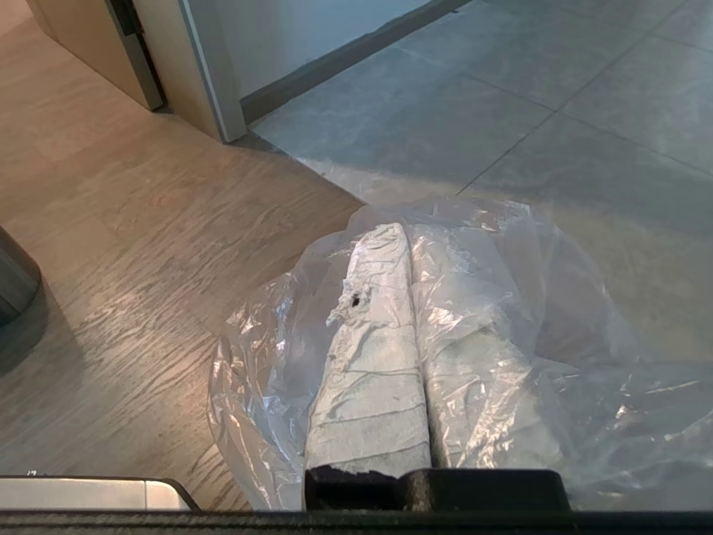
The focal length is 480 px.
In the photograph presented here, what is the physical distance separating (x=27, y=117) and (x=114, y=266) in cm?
73.7

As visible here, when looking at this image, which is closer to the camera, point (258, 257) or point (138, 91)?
point (258, 257)

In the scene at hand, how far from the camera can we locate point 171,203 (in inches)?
45.04

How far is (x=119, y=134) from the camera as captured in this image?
133.2 cm

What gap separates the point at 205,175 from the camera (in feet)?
3.948

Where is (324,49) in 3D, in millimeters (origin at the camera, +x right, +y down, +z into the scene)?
(-95, -647, 1419)

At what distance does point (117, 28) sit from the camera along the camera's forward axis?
3.989ft

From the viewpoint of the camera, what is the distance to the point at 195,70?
3.744 ft

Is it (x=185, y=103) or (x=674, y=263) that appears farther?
(x=185, y=103)

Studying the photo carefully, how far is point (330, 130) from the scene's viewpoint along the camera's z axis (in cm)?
130.4

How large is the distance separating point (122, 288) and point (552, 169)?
3.352 feet

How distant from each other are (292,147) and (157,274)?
0.487m

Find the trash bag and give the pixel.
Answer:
(558, 356)

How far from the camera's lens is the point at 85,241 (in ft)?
3.532

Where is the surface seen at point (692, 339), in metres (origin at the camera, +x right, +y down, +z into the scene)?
(0.615, 0.131, 0.853)

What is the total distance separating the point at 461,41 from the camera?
1604 millimetres

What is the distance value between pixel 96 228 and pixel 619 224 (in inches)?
46.48

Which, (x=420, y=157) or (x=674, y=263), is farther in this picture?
(x=420, y=157)
